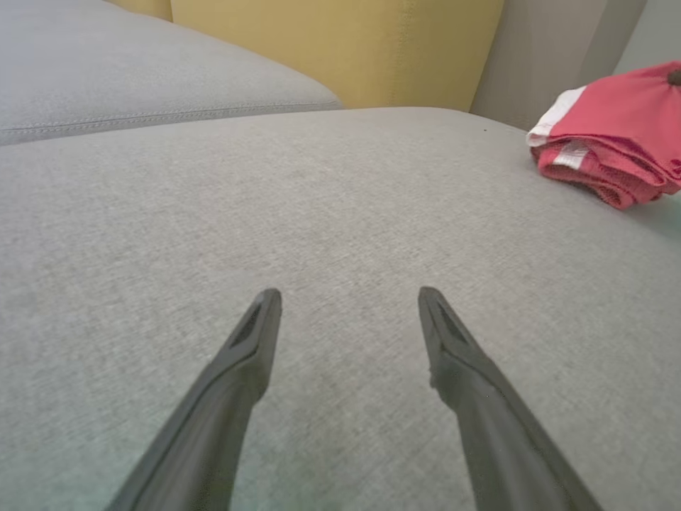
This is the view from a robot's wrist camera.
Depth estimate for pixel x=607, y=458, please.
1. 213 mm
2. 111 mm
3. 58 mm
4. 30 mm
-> 2.
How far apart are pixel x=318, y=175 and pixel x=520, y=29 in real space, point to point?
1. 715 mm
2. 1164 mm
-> 1.
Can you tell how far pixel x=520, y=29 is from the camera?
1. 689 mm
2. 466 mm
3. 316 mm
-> 1.
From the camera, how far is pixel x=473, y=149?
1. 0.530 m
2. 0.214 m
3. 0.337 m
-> 3.
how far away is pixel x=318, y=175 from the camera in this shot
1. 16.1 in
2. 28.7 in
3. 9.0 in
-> 3.
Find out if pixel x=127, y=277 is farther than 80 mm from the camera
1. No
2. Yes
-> 2.
